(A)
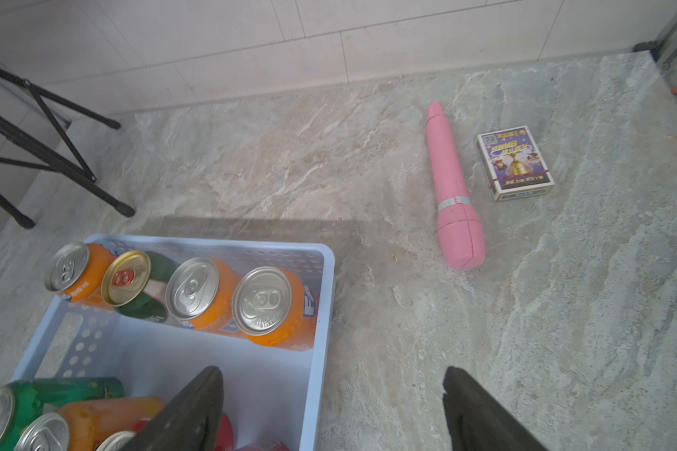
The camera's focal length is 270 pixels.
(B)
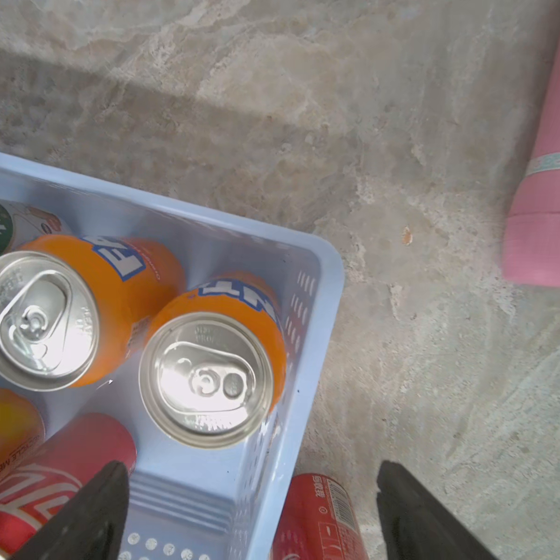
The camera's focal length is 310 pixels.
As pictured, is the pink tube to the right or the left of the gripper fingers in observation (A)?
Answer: right
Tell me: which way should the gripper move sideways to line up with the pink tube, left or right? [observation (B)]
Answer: right
